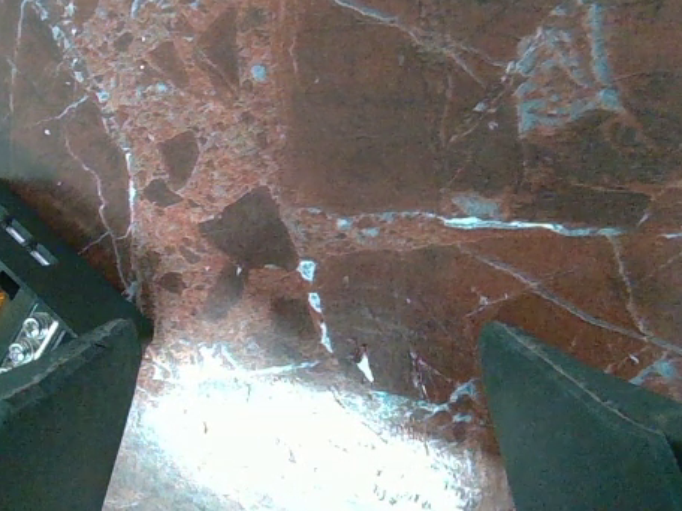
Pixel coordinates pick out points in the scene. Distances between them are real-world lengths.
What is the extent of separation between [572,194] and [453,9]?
5.6 cm

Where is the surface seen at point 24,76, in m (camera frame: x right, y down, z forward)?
(-0.107, -0.060, 0.192)

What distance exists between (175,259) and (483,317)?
0.093 metres

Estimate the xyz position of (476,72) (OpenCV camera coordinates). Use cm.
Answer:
(3.4, -4.6, 15.1)

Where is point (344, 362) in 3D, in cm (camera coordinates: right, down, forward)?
(0.1, 3.0, 16.6)

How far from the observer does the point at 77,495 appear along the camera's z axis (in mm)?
111

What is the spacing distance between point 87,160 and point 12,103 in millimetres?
37

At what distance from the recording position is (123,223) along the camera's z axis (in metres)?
0.185

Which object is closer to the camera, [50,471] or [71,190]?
[50,471]

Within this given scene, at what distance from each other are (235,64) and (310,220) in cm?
5.1

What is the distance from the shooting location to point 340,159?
16.2 cm

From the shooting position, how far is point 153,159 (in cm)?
18.0

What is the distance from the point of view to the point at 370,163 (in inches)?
6.30

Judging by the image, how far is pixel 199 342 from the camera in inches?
7.06

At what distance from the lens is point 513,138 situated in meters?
0.149

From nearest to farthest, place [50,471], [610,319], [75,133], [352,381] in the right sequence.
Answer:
[50,471]
[610,319]
[352,381]
[75,133]

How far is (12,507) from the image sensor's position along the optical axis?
3.42 inches

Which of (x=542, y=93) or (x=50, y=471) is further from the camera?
(x=542, y=93)

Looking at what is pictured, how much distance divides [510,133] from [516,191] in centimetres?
1.5

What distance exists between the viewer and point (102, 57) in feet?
0.600

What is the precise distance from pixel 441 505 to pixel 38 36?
19.3cm

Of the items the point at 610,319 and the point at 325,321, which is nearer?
the point at 610,319

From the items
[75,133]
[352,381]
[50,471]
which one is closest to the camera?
[50,471]
